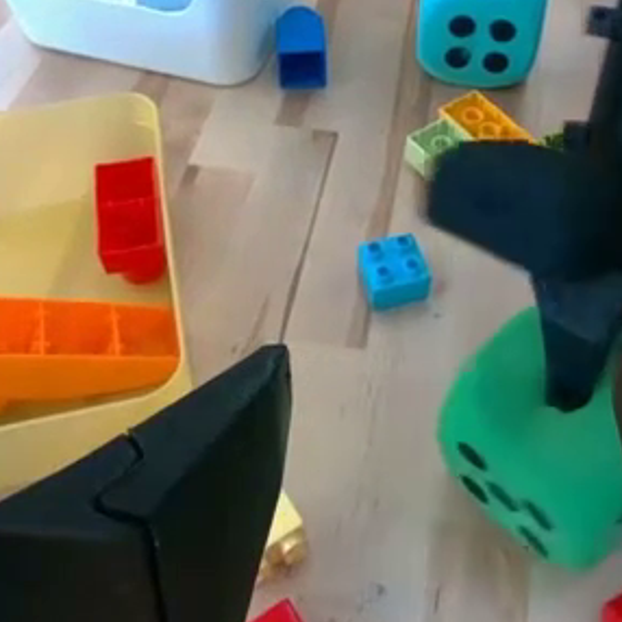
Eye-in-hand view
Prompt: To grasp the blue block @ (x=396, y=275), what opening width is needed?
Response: 3.5 cm.

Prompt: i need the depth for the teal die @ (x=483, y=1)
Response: 44.0 cm.

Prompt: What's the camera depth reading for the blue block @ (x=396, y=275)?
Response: 37.4 cm.

